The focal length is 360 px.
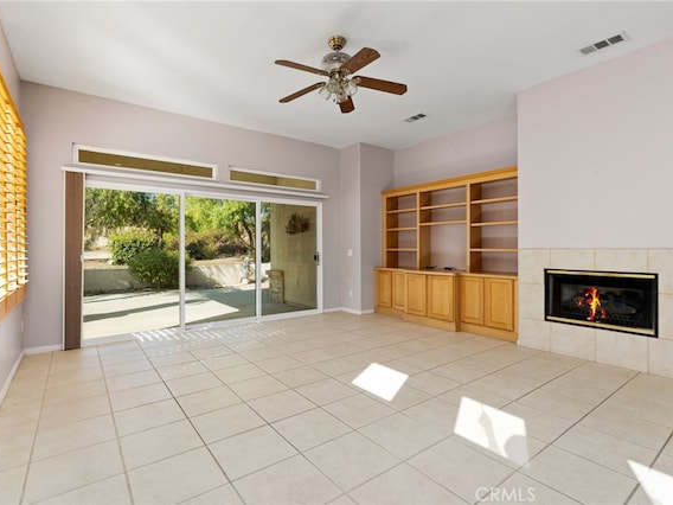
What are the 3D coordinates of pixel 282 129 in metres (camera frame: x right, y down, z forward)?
(-0.89, -2.02, 5.88)

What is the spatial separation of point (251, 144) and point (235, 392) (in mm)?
4125

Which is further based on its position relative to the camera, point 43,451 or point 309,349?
point 309,349

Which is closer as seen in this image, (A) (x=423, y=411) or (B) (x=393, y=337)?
(A) (x=423, y=411)

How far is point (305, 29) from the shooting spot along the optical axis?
127 inches

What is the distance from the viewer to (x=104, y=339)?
461 cm

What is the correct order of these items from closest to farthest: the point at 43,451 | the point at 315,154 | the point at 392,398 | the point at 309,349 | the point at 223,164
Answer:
the point at 43,451, the point at 392,398, the point at 309,349, the point at 223,164, the point at 315,154

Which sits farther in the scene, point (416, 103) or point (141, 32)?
point (416, 103)

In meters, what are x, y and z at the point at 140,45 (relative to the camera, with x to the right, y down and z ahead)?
(-1.91, -2.01, 3.45)

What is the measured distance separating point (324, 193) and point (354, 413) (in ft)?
15.3

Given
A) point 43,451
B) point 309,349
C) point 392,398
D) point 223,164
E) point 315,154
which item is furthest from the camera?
point 315,154

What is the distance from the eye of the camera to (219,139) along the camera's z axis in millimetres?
5528

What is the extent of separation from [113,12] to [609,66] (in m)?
4.84

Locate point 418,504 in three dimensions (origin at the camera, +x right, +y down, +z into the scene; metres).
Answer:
(0.40, 1.22, 1.72)

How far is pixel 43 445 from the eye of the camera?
7.39ft

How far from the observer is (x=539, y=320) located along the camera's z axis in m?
4.36

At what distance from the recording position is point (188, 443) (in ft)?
7.43

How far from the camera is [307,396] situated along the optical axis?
299 cm

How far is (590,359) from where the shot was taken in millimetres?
3940

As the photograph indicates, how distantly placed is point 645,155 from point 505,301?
7.17ft

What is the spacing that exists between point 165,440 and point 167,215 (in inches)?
138

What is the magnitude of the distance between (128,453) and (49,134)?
13.2 feet

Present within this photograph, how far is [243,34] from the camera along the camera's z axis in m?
3.32
